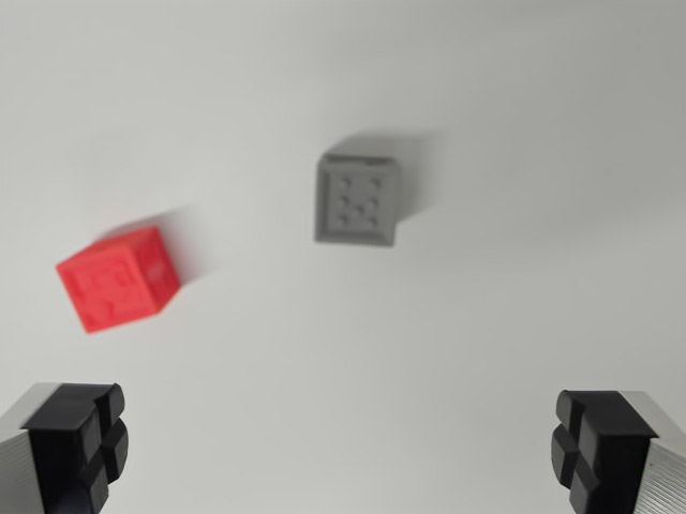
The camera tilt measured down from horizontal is 73 deg.
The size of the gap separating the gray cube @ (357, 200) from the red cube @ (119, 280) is 12.0 cm.
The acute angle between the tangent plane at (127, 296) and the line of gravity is 86 deg.
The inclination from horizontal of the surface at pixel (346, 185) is 5 deg.
